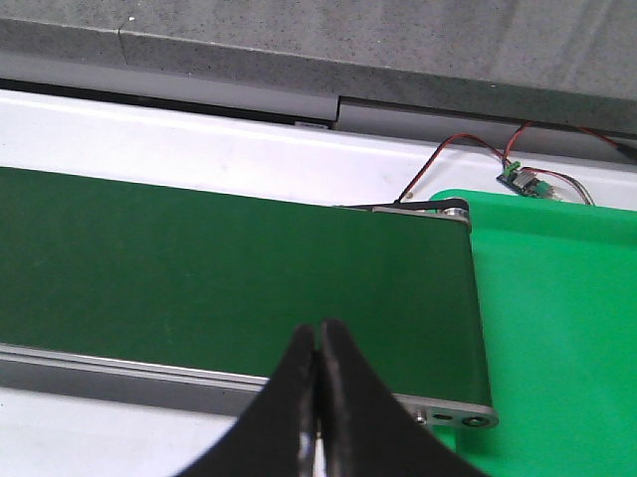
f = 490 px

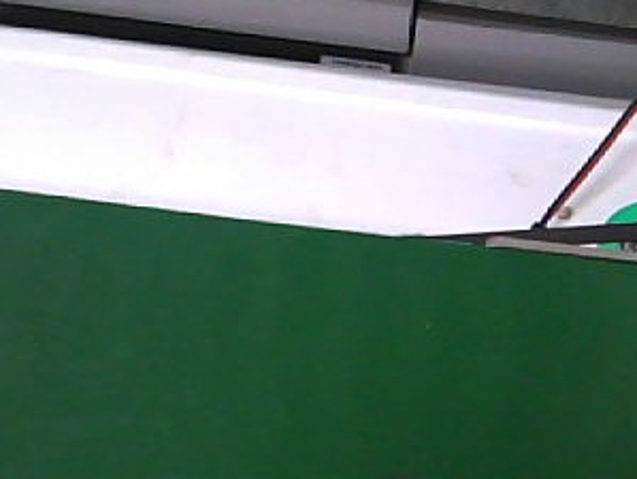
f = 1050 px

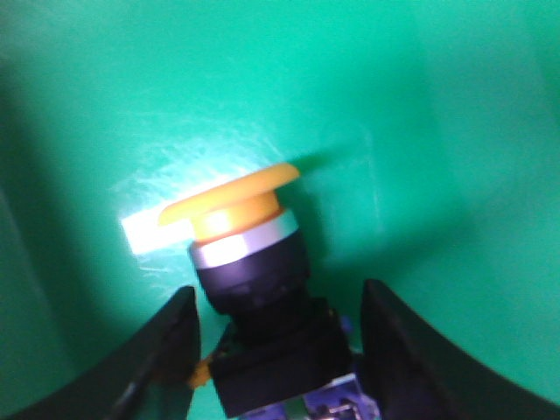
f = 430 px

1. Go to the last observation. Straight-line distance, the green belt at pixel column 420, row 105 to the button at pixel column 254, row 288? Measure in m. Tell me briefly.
roughly 0.074 m
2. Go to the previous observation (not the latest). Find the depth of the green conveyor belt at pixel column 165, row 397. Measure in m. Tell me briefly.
0.339 m from the camera.
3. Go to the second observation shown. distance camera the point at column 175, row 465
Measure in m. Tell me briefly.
The depth is 0.323 m.
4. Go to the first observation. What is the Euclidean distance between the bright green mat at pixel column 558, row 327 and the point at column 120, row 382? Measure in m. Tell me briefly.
Estimated: 0.338 m.
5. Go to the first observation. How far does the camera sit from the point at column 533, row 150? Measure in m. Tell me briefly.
Its depth is about 0.561 m.
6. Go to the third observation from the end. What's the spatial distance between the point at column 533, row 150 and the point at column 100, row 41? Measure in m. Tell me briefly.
~0.477 m
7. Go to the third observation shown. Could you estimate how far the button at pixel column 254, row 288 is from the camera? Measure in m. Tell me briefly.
Close to 0.103 m.
